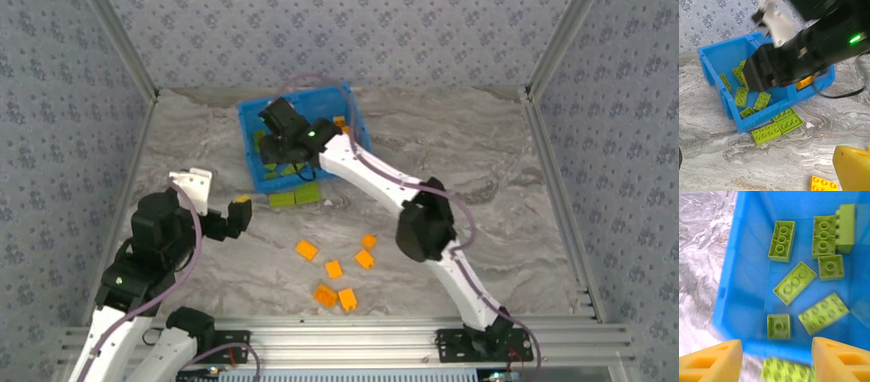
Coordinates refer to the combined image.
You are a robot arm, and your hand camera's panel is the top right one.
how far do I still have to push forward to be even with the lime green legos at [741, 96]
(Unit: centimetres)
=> about 32.8 centimetres
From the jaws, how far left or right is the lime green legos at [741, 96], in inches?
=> left by 1.5 inches
